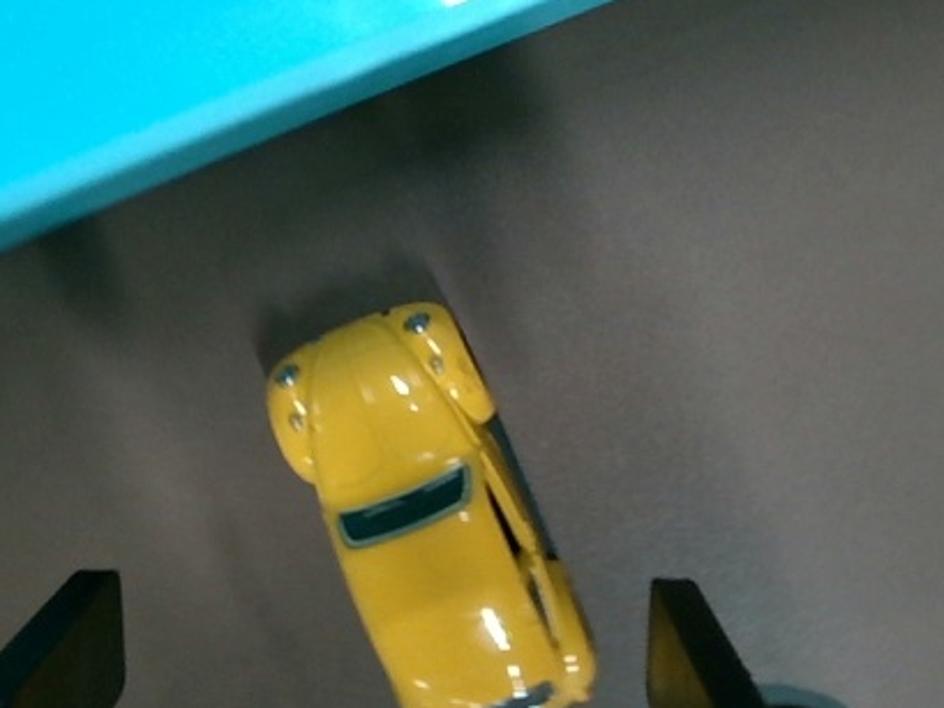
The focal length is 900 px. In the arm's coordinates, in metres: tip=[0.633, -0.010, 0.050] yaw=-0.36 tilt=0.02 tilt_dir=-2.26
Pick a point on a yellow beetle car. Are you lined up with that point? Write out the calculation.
Yellow beetle car: pixel (381, 413)
Going straight down, the gripper lands at: (393, 583)
Offset right in the picture ≈ -0.001 m
Offset up in the picture ≈ 0.035 m
Picture right, in the arm's axes = (cos(yaw), sin(yaw)) = (cos(-0.36), sin(-0.36)) = (0.936, -0.352)
Picture up, in the arm's axes = (-sin(yaw), cos(yaw)) = (0.352, 0.936)
Move = offset right × picture right + offset up × picture up = -0.001 × (0.936, -0.352) + 0.035 × (0.352, 0.936) = (0.011, 0.033) m
Goal = tip + move = (0.633, -0.010) + (0.011, 0.033) = (0.644, 0.023) m
Distance to move = √(0.011² + 0.033²) = 0.035 m
Lined up (within 0.02 m)? 0.035 ≥ 0.02, so no
